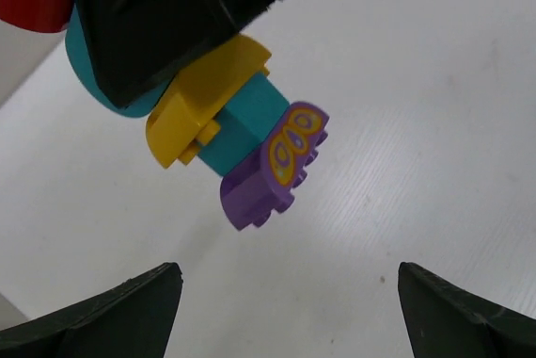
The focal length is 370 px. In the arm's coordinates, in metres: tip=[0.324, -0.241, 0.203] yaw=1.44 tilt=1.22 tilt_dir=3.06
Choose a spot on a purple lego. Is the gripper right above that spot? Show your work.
Purple lego: pixel (255, 189)
Going straight down, the gripper lands at: (323, 317)
Offset right in the image ≈ -0.009 m
Offset up in the image ≈ 0.028 m
Image right, in the arm's axes = (cos(yaw), sin(yaw)) = (cos(1.44), sin(1.44)) = (0.130, 0.991)
Image up, in the arm's axes = (-sin(yaw), cos(yaw)) = (-0.991, 0.130)
Move = offset right × image right + offset up × image up = -0.009 × (0.130, 0.991) + 0.028 × (-0.991, 0.130) = (-0.029, -0.005) m
Target = tip + move = (0.324, -0.241) + (-0.029, -0.005) = (0.295, -0.246) m
Distance to move = √((-0.029)² + (-0.005)²) = 0.029 m
Lined up (within 0.02 m)? 0.029 ≥ 0.02, so no
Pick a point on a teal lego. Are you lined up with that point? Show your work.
Teal lego: pixel (255, 109)
Going straight down, the gripper lands at: (323, 317)
Offset right in the image ≈ -0.008 m
Offset up in the image ≈ 0.058 m
Image right, in the arm's axes = (cos(yaw), sin(yaw)) = (cos(1.44), sin(1.44)) = (0.130, 0.991)
Image up, in the arm's axes = (-sin(yaw), cos(yaw)) = (-0.991, 0.130)
Move = offset right × image right + offset up × image up = -0.008 × (0.130, 0.991) + 0.058 × (-0.991, 0.130) = (-0.059, 0.000) m
Target = tip + move = (0.324, -0.241) + (-0.059, 0.000) = (0.265, -0.241) m
Distance to move = √((-0.059)² + 0.000²) = 0.059 m
Lined up (within 0.02 m)? 0.059 ≥ 0.02, so no
